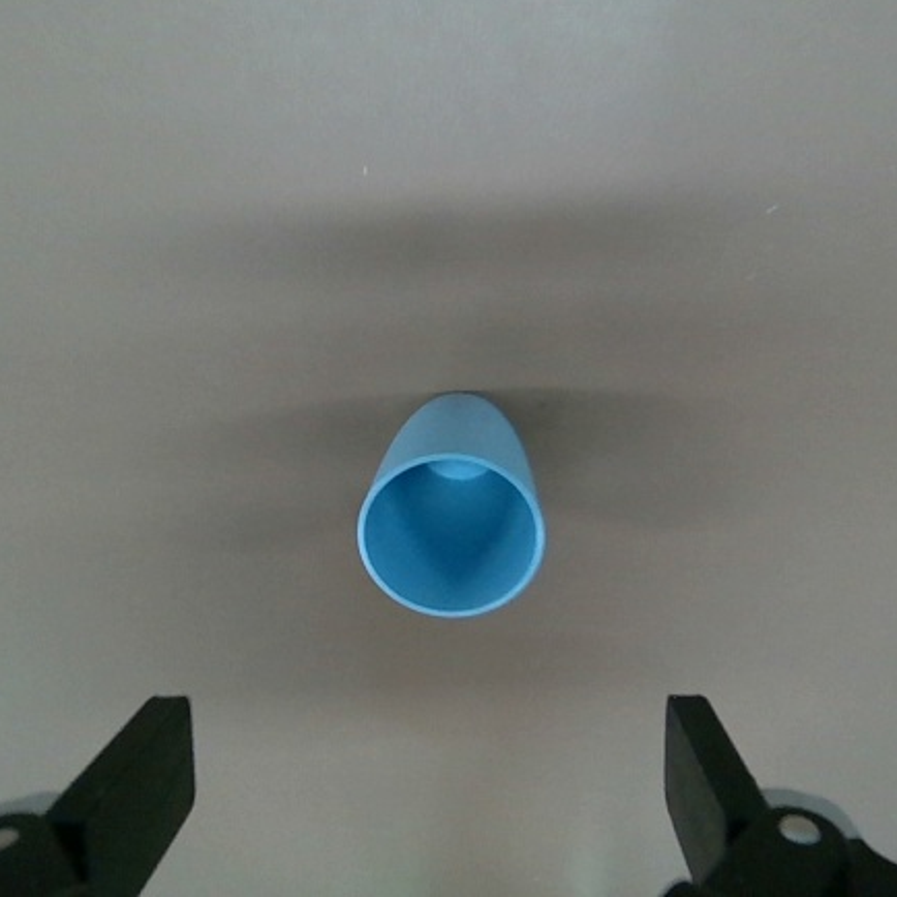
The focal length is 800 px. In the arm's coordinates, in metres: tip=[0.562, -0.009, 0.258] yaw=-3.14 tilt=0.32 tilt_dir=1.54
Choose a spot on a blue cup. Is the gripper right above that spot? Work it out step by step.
Blue cup: pixel (449, 526)
Going straight down, the gripper lands at: (465, 327)
Error right in the picture: about -0.009 m
Error up in the picture: about -0.098 m
Picture right, in the arm's axes = (cos(yaw), sin(yaw)) = (cos(-3.14), sin(-3.14)) = (-1.000, -0.002)
Picture up, in the arm's axes = (-sin(yaw), cos(yaw)) = (0.002, -1.000)
Move = error right * picture right + error up * picture up = -0.009 * (-1.000, -0.002) + (-0.098) * (0.002, -1.000) = (0.009, 0.098) m
Target = tip + move = (0.562, -0.009) + (0.009, 0.098) = (0.571, 0.089) m
Distance to move = sqrt(0.009^2 + 0.098^2) = 0.098 m
Lined up (within 0.02 m)? 0.098 >= 0.02, so no
